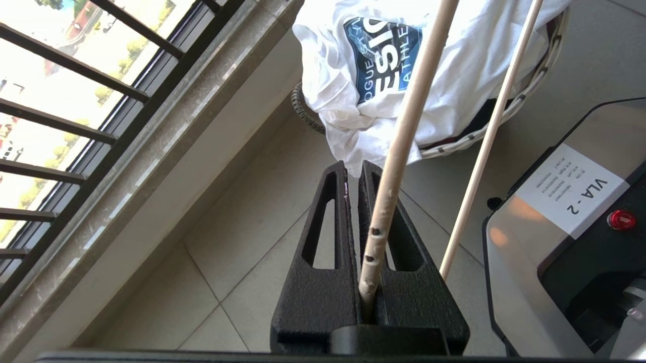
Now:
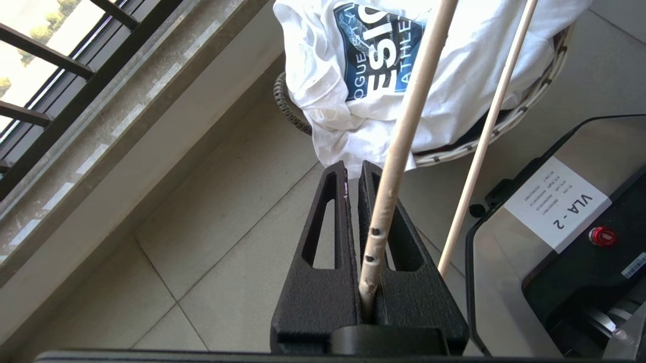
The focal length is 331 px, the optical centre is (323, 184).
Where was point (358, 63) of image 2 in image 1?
[367, 69]
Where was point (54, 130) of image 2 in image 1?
[118, 147]
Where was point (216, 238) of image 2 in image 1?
[254, 243]
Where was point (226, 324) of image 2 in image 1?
[263, 324]
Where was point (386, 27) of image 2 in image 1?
[388, 34]
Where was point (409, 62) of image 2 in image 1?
[408, 62]
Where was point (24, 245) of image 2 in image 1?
[95, 247]
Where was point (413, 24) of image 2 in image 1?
[410, 29]
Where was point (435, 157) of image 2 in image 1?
[439, 148]
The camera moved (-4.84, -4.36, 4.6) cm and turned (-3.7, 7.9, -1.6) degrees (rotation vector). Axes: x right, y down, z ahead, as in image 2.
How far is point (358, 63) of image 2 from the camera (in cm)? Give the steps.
Match in image 1: (367, 69)
Lens distortion: small
Without the rotation = (367, 69) rotated by (3.7, -7.9, 1.6) degrees = (325, 46)
Shift in x = 325 - 358 = -33 px
Pixels from centre = 325 - 323 = 2 px
Depth = (focal length × move right - pixels from centre × move ahead) / shift = (331 × (-4.84) - 2 × 4.6) / (-33) = (-1602.04 - 9.2) / (-33) = -1611.24 / (-33) = 48.8 cm
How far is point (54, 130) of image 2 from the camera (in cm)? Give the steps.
Match in image 1: (118, 147)
Lens distortion: small
Without the rotation = (118, 147) rotated by (3.7, -7.9, 1.6) degrees = (47, 113)
Shift in y = 113 - 130 = -17 px
Pixels from centre = 113 - 184 = -71 px
Depth = (focal length × move down - pixels from centre × move ahead) / shift = (331 × (-4.36) - (-71) × 4.6) / (-17) = (-1443.16 - (-326.6)) / (-17) = -1116.56 / (-17) = 65.7 cm
